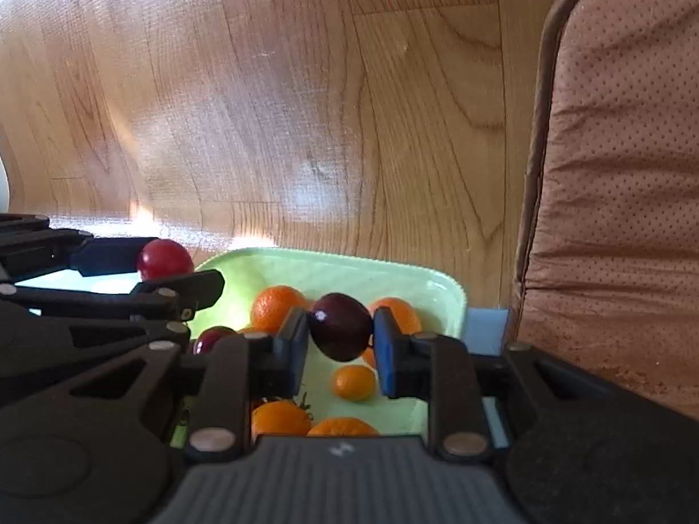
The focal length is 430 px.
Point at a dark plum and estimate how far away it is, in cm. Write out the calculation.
Position in the image: (341, 326)
Edges: (315, 301), (364, 350)
Span in the image = sqrt((364 - 315)^2 + (350 - 301)^2) = 69 px
Physical span ≈ 2.3 cm
Distance from the camera = focal length * physical span / span in the image = 430 * 2.3 / 69 = 14.3 cm
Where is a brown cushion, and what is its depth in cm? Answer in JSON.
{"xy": [664, 204], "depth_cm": 22.2}
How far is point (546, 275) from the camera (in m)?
0.27
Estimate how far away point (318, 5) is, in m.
0.25
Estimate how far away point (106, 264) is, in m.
0.18
